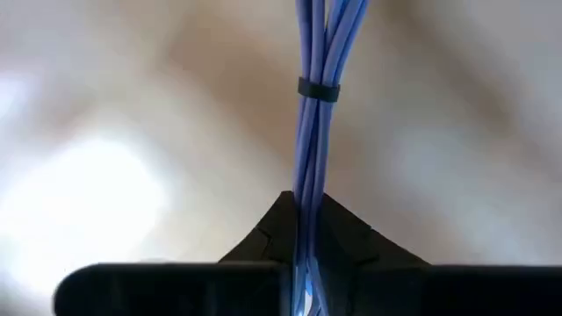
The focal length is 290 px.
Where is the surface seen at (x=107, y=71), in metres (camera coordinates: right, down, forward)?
(-0.074, -0.037, 0.118)

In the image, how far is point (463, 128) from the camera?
3.84 inches

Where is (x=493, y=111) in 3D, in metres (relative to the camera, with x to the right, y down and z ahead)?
(0.070, -0.016, 0.093)

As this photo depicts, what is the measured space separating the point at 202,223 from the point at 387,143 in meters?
0.092

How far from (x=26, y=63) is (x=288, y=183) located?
0.125m

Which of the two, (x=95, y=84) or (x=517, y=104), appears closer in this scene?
(x=517, y=104)

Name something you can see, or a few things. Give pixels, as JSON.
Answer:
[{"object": "strands", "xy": [306, 179]}, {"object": "black tie", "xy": [318, 88]}]

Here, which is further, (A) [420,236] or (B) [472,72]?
(A) [420,236]

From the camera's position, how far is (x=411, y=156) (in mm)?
105

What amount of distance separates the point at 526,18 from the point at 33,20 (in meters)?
0.174

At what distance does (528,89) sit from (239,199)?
11.2 centimetres

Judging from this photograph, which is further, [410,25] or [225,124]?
[225,124]

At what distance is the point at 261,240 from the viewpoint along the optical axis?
0.068m

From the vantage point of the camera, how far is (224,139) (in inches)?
4.62

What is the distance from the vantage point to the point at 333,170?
11.3cm

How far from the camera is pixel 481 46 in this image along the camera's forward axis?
0.286ft

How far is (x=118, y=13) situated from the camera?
108 mm

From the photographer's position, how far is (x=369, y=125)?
0.104 metres
